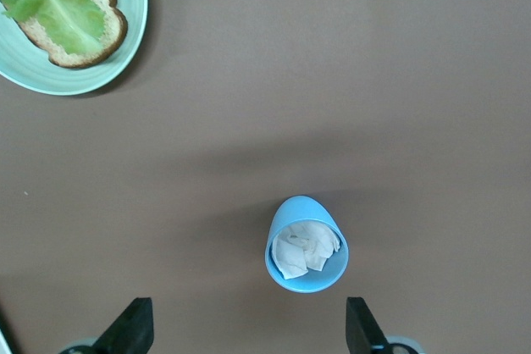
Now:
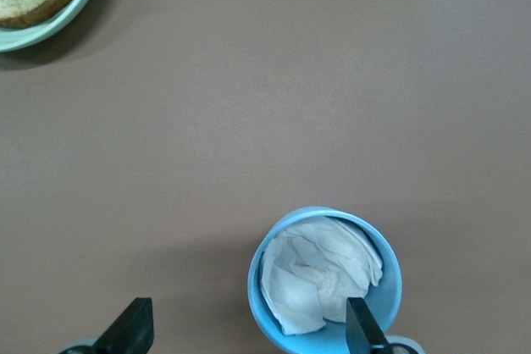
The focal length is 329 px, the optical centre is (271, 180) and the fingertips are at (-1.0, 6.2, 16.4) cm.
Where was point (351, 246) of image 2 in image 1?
[324, 230]
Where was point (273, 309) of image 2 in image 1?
[278, 265]
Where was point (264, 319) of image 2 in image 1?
[272, 270]
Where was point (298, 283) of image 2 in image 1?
[292, 248]
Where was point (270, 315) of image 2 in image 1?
[276, 268]
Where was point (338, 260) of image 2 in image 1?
[316, 236]
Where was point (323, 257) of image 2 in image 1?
[307, 233]
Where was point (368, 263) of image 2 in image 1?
[333, 240]
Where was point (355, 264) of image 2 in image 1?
[325, 238]
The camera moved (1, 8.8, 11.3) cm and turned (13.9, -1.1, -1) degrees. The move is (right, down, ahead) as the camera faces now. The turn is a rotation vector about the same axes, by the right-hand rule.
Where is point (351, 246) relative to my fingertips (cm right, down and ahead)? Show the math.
Match in image 1: (324, 230)
Lens distortion: small
Corrected for the turn = (324, 230) rotated by (-13.9, 1.1, 1) degrees = (333, 318)
Disparity in y = 318 − 246 = 72 px
Pixels from centre = 318 − 180 = 138 px
Depth = (focal length × move down − pixels from centre × move ahead) / disparity = (329 × 8.8 − 138 × 11.3) / 72 = (2895.2 − 1559.4) / 72 = 1335.8 / 72 = 18.6 cm
Right of the camera = (x − centre x) × depth / focal length = (351 − 271) × 18.6 / 329 = 4.5 cm
Down from the camera = (y − centre y) × depth / focal length = (246 − 180) × 18.6 / 329 = 3.7 cm
Offset = (right, down, depth) − fingertips = (4.5, 3.7, 18.6) − (-1.0, 6.2, 16.4) = (5.5, -2.5, 2.2) cm
Between the fingers? no
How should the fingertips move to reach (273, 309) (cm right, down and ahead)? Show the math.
Match in image 1: (278, 265)
Lens distortion: small
Corrected for the turn = (278, 265) rotated by (-13.9, 1.1, 1) degrees = (283, 358)
Disparity in y = 358 − 309 = 49 px
Pixels from centre = 358 − 180 = 178 px
Depth = (focal length × move down − pixels from centre × move ahead) / disparity = (329 × 8.8 − 178 × 11.3) / 49 = (2895.2 − 2011.4) / 49 = 883.8 / 49 = 18.0 cm
Right of the camera = (x − centre x) × depth / focal length = (273 − 271) × 18.0 / 329 = 0.1 cm
Down from the camera = (y − centre y) × depth / focal length = (309 − 180) × 18.0 / 329 = 7.1 cm
Offset = (right, down, depth) − fingertips = (0.1, 7.1, 18.0) − (-1.0, 6.2, 16.4) = (1.1, 0.9, 1.6) cm
Between the fingers? no
